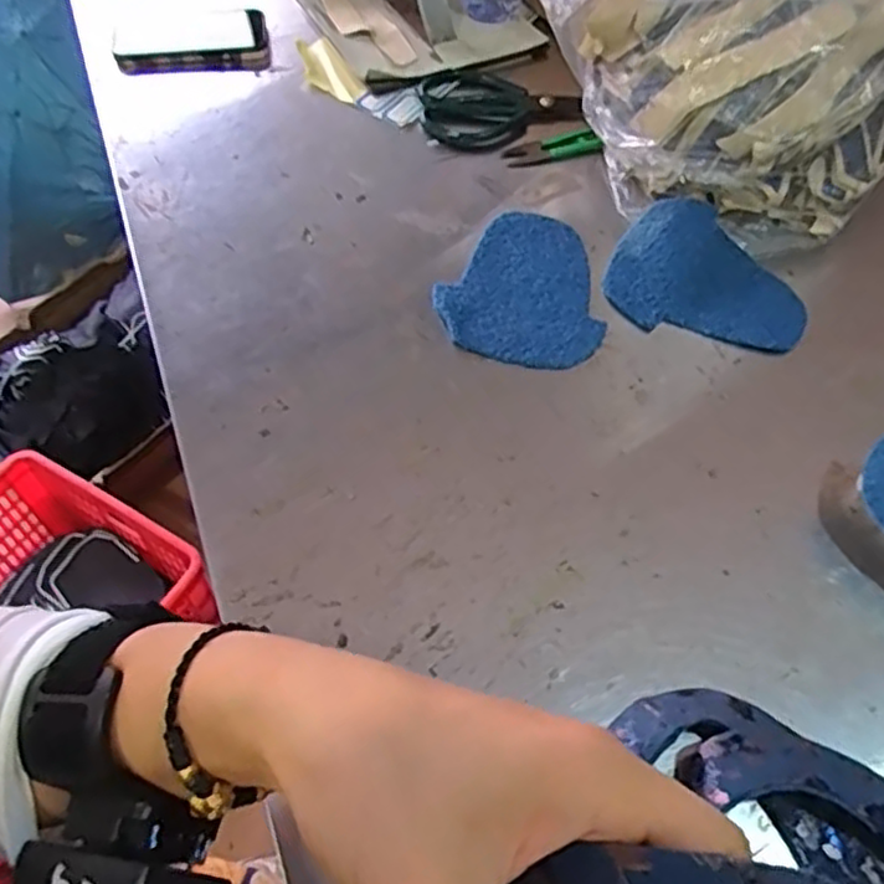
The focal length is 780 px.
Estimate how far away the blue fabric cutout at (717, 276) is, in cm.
60.9
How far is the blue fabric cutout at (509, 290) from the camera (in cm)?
60.9
